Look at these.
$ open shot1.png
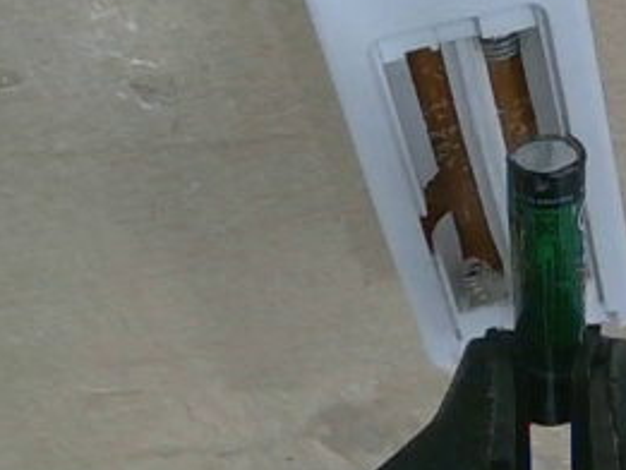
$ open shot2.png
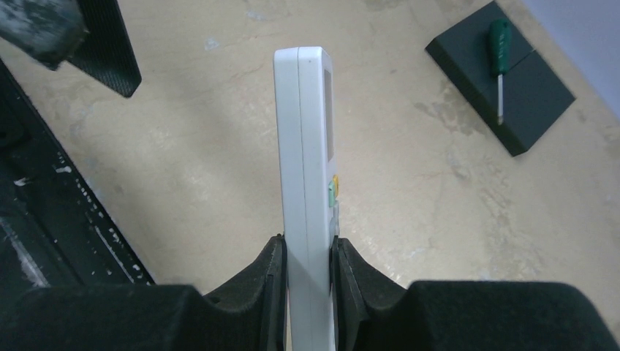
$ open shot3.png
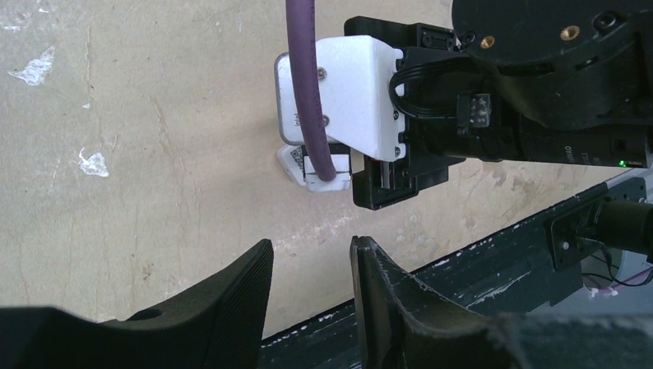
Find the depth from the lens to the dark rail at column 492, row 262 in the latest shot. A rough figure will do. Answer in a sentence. By my estimate, the dark rail at column 492, row 262 in the latest shot is 16 inches from the camera.
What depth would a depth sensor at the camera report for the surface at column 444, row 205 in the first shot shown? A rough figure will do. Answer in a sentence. By my estimate, the surface at column 444, row 205 in the first shot shown is 6 inches from the camera.
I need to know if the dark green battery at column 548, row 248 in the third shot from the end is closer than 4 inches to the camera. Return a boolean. false
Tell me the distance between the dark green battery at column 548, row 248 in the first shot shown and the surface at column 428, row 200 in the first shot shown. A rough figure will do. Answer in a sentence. The real-world distance between the dark green battery at column 548, row 248 in the first shot shown and the surface at column 428, row 200 in the first shot shown is approximately 1 inch.
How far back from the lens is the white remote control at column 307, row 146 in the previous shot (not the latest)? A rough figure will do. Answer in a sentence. Seen from the camera, the white remote control at column 307, row 146 in the previous shot (not the latest) lies at a depth of 5 inches.
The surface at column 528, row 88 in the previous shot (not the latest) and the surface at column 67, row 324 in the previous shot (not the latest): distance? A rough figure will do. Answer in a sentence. A string stretched from the surface at column 528, row 88 in the previous shot (not the latest) to the surface at column 67, row 324 in the previous shot (not the latest) would measure 22 inches.
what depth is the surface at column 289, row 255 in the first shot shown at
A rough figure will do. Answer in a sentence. Relative to the camera, the surface at column 289, row 255 in the first shot shown sits at a depth of 7 inches.
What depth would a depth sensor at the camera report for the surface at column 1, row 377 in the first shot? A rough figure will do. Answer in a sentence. The surface at column 1, row 377 in the first shot sits 8 inches from the camera.
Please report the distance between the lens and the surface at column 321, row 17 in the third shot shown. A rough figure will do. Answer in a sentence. The depth at the surface at column 321, row 17 in the third shot shown is 12 inches.
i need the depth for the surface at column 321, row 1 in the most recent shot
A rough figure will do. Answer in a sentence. Seen from the camera, the surface at column 321, row 1 in the most recent shot lies at a depth of 12 inches.
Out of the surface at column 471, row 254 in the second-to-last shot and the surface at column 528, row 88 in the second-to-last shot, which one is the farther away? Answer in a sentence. Of the surface at column 471, row 254 in the second-to-last shot and the surface at column 528, row 88 in the second-to-last shot, the one with the larger depth is the surface at column 528, row 88 in the second-to-last shot.
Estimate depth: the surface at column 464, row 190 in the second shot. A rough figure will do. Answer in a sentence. The camera sees the surface at column 464, row 190 in the second shot at a depth of 16 inches.
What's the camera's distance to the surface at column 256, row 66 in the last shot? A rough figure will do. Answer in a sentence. The surface at column 256, row 66 in the last shot lies at roughly 11 inches from the camera.
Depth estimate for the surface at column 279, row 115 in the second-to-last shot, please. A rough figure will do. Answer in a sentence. The surface at column 279, row 115 in the second-to-last shot is at a depth of 5 inches.
